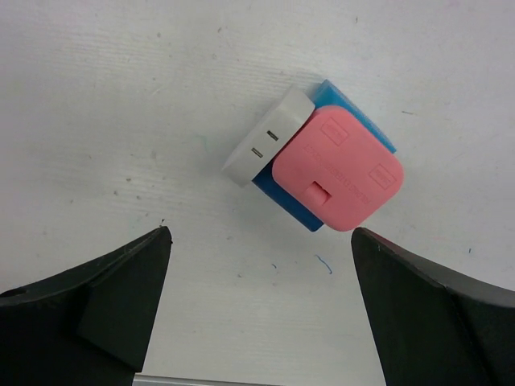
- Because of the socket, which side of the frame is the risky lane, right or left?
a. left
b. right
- b.
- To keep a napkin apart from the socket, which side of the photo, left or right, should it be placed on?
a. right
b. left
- b.
